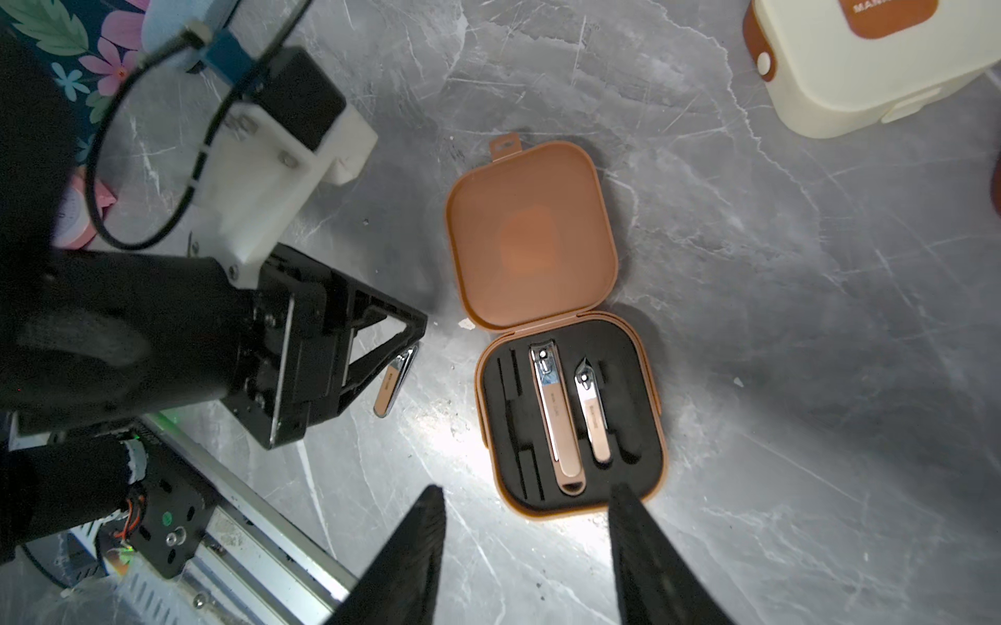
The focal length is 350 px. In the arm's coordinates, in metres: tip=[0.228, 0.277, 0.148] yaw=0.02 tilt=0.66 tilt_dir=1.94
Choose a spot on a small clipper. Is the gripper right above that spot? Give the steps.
Small clipper: pixel (550, 389)
Going straight down, the gripper lands at: (564, 428)
Error right in the image ~ -0.008 m
Error up in the image ~ 0.022 m
Image right, in the arm's axes = (cos(yaw), sin(yaw)) = (cos(0.02), sin(0.02)) = (1.000, 0.020)
Image up, in the arm's axes = (-sin(yaw), cos(yaw)) = (-0.020, 1.000)
Move = error right * image right + error up * image up = -0.008 * (1.000, 0.020) + 0.022 * (-0.020, 1.000) = (-0.008, 0.022) m
New position = tip + move = (0.228, 0.277) + (-0.008, 0.022) = (0.220, 0.299) m
Distance to move = sqrt((-0.008)**2 + 0.022**2) = 0.023 m
Lined up (within 0.02 m)? 0.023 >= 0.02, so no
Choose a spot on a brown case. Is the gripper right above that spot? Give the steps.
Brown case: pixel (526, 215)
Going straight down, the gripper lands at: (564, 428)
Error right in the image ~ -0.023 m
Error up in the image ~ 0.128 m
Image right, in the arm's axes = (cos(yaw), sin(yaw)) = (cos(0.02), sin(0.02)) = (1.000, 0.020)
Image up, in the arm's axes = (-sin(yaw), cos(yaw)) = (-0.020, 1.000)
Move = error right * image right + error up * image up = -0.023 * (1.000, 0.020) + 0.128 * (-0.020, 1.000) = (-0.026, 0.128) m
New position = tip + move = (0.228, 0.277) + (-0.026, 0.128) = (0.202, 0.405) m
Distance to move = sqrt((-0.026)**2 + 0.128**2) = 0.131 m
Lined up (within 0.02 m)? 0.131 >= 0.02, so no
